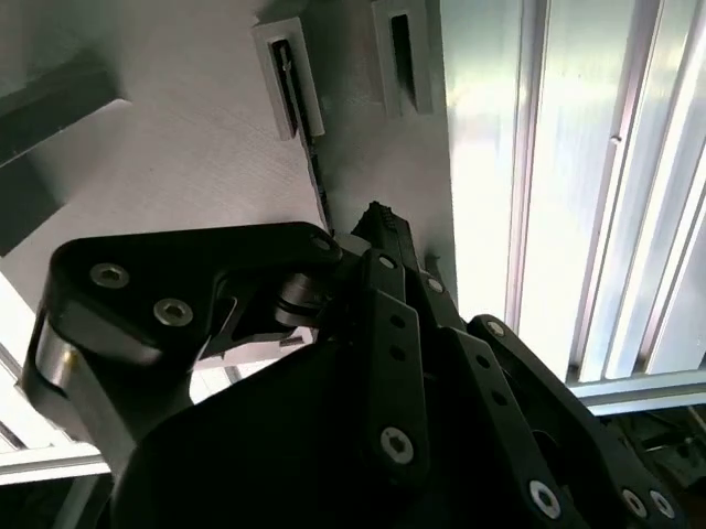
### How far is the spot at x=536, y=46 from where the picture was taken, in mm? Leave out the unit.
158

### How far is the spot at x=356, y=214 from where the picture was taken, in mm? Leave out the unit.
189

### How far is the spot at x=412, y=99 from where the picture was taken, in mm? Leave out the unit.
147

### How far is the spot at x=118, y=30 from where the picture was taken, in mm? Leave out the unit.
145

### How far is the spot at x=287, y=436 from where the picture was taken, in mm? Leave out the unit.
67

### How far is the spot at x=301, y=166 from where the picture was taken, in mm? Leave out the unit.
175

